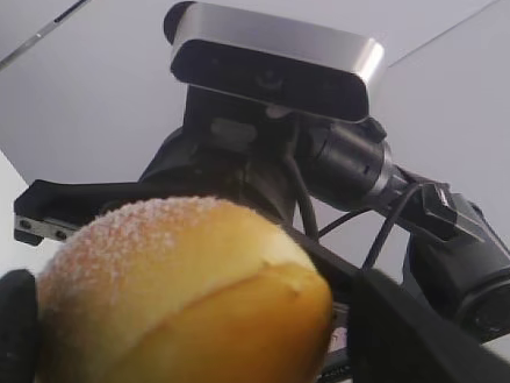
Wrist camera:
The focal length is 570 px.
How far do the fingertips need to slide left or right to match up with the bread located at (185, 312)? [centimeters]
0.2 cm to the left
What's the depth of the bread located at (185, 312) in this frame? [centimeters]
10.5 cm
